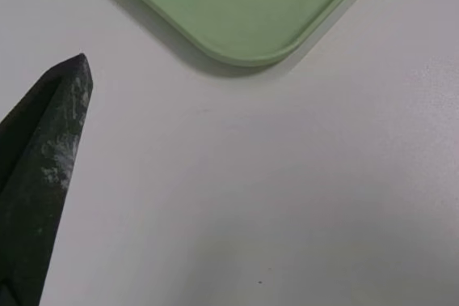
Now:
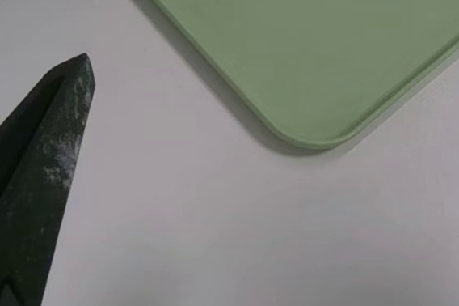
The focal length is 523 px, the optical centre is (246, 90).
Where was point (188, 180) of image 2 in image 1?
[112, 121]
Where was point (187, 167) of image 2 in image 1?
[110, 106]
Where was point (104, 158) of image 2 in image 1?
hidden
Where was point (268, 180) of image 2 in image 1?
[206, 109]
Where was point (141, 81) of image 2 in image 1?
[43, 13]
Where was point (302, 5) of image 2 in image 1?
out of view
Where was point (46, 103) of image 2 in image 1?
on the gripper
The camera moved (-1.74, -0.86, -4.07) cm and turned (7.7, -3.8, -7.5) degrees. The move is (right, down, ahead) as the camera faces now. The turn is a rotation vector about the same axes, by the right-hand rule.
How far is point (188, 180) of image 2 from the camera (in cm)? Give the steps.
Match in image 1: (112, 121)
Lens distortion: small
Without the rotation = (112, 121) rotated by (-7.7, 3.8, 7.5) degrees = (139, 176)
Parallax in x = 139 − 188 = -49 px
Pixels from centre = 139 − 246 = -107 px
Depth = (focal length × move right − pixels from centre × move ahead) / parallax = (523 × (-1.74) − (-107) × (-4.07)) / (-49) = (-910.02 − 435.49) / (-49) = -1345.51 / (-49) = 27.5 cm
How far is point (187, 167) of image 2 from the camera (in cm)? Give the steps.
Match in image 1: (110, 106)
Lens distortion: small
Without the rotation = (110, 106) rotated by (-7.7, 3.8, 7.5) degrees = (140, 160)
Parallax in x = 140 − 187 = -47 px
Pixels from centre = 140 − 246 = -106 px
Depth = (focal length × move right − pixels from centre × move ahead) / parallax = (523 × (-1.74) − (-106) × (-4.07)) / (-47) = (-910.02 − 431.42) / (-47) = -1341.44 / (-47) = 28.5 cm
